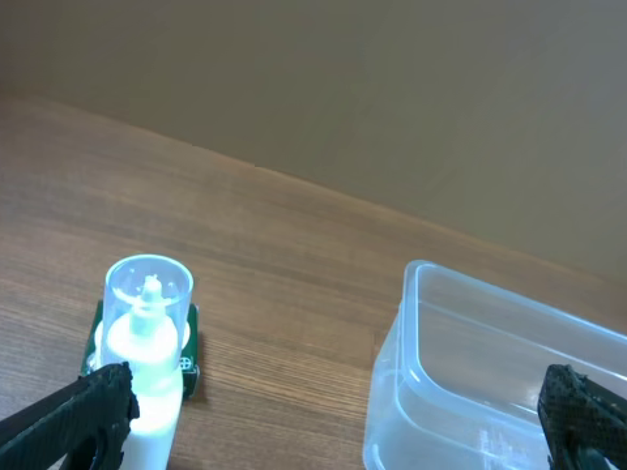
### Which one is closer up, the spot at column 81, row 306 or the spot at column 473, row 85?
the spot at column 81, row 306

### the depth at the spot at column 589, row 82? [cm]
51.2 cm

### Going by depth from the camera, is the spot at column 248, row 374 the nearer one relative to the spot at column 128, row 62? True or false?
true

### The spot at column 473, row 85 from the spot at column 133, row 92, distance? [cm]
44.8 cm

